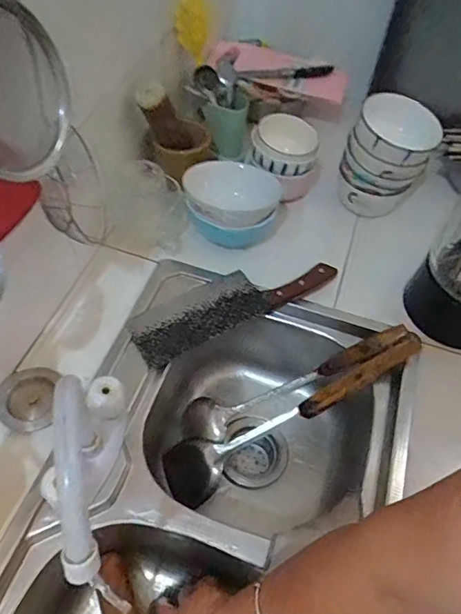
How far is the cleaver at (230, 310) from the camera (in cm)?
69.2
